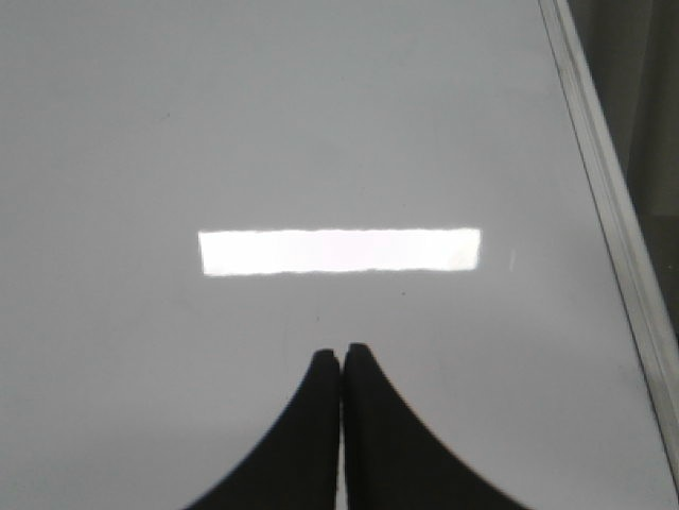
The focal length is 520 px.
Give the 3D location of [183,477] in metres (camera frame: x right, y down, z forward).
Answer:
(-0.067, 0.097, 0.219)

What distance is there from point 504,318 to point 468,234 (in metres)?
0.05

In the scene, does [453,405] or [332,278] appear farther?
[332,278]

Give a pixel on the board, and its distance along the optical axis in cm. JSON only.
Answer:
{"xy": [319, 128], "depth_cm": 31.5}

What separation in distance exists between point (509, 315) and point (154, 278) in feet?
0.60

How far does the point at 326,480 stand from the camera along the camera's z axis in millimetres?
67

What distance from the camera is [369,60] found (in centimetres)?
34.5

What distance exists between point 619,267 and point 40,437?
0.29 metres

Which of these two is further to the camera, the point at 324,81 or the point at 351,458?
the point at 324,81

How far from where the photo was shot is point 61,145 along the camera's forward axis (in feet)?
0.96

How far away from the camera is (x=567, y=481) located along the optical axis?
0.763 ft

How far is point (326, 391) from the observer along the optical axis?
91 millimetres

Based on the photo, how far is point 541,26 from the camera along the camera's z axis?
382 millimetres

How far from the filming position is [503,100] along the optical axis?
0.34 meters

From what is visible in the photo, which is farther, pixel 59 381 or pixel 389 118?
pixel 389 118

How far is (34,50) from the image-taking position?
1.067 ft

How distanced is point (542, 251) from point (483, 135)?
8.3cm

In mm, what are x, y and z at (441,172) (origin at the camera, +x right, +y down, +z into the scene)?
(58, -42, 306)
